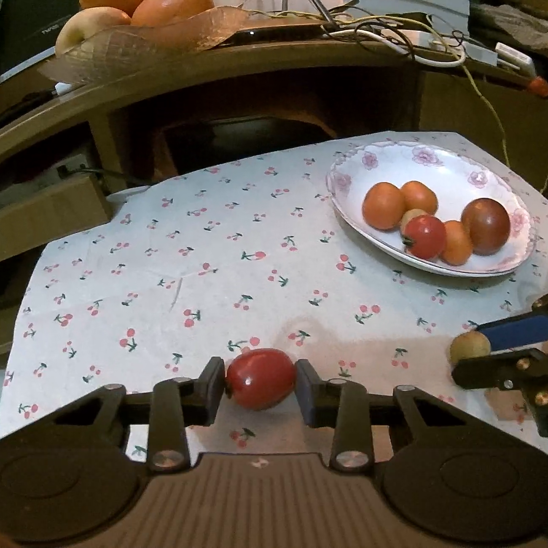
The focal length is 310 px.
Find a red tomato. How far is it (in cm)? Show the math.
Location: (261, 377)
Endpoints: (258, 348), (264, 409)
Span in pixels = sqrt((264 - 258)**2 + (409 - 348)**2) = 61 px
Real span ~ 3.0 cm
Depth = focal length * real span / span in pixels = 310 * 3.0 / 61 = 15.2 cm
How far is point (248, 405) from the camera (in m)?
0.14
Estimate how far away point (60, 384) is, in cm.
17.4
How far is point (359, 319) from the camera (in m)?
0.19
